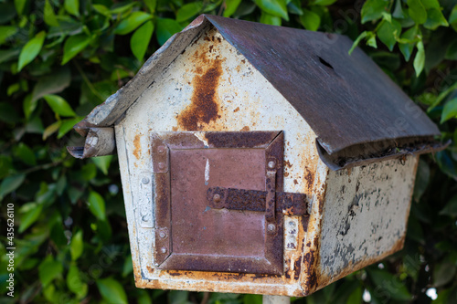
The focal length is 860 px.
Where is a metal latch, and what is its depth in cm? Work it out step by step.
Location: (256, 201)
Edge pixels: (207, 196), (306, 204)
Span in the image = √((306 - 207)² + (204 - 196)²) = 99 px
Actual span ≈ 9.6 cm
Depth = focal length · actual span / span in the image = 860 · 9.6 / 99 = 83.4 cm
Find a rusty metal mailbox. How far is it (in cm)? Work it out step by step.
Location: (260, 158)
Edge pixels: (69, 150), (441, 147)
Span in the image = √((441 - 69)² + (150 - 147)²) = 372 px
Actual span ≈ 36.6 cm
Depth = focal length · actual span / span in the image = 860 · 36.6 / 372 = 84.6 cm
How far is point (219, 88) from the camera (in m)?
0.834
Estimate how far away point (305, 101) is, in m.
0.801
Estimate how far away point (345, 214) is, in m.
0.859
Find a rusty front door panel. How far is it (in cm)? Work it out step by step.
Location: (221, 201)
Edge pixels: (201, 133), (241, 272)
Span in the image = √((241 - 201)² + (272 - 133)²) = 145 px
Actual span ≈ 14.1 cm
Depth = focal length · actual span / span in the image = 860 · 14.1 / 145 = 83.6 cm
